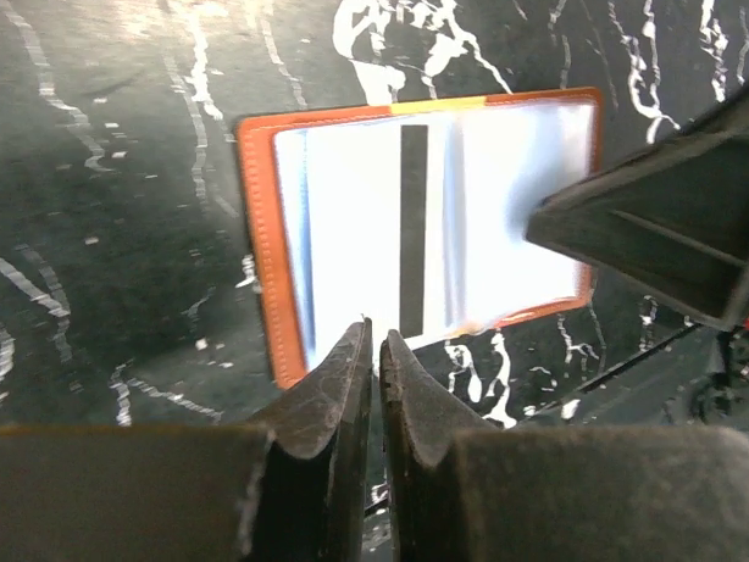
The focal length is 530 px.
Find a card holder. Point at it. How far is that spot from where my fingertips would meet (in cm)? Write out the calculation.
Where the fingertips would meet: pixel (373, 337), depth ≈ 14.9 cm
Card holder: pixel (397, 189), depth ≈ 20.0 cm
Ahead = object depth - fingertip depth = 20.0 - 14.9 = 5.1 cm
Right of the fingertips ≈ 0.8 cm
Down from the fingertips ≈ -5.0 cm
Straight-line distance = √(ahead² + right² + down²) = √(5.1² + 0.8² + (-5.0)²) = 7.2 cm
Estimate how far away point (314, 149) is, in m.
0.19
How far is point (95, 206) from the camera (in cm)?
17.0
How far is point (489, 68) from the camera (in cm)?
21.6
